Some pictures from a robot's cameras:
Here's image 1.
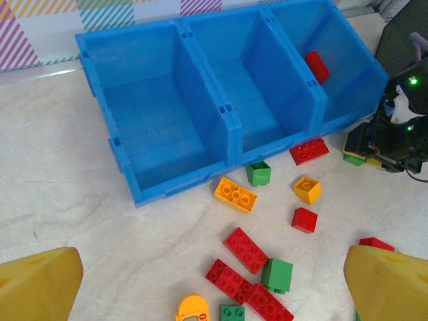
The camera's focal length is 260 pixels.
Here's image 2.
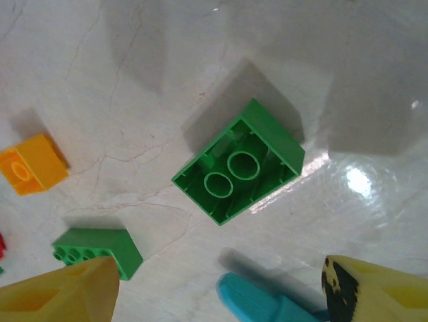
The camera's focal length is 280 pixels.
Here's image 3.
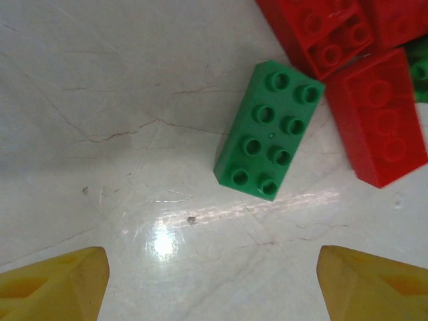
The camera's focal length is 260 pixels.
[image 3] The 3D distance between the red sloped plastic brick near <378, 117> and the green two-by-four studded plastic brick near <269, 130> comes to 0.06 m.
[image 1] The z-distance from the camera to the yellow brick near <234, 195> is 0.42 m.
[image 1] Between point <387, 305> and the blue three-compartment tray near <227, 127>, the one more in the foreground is point <387, 305>.
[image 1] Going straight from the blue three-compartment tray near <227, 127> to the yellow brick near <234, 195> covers 0.12 m.
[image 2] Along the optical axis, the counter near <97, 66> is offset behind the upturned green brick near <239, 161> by 0.02 m.
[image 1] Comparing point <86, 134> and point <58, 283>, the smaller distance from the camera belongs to point <58, 283>.
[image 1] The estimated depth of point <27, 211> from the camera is 0.36 m.
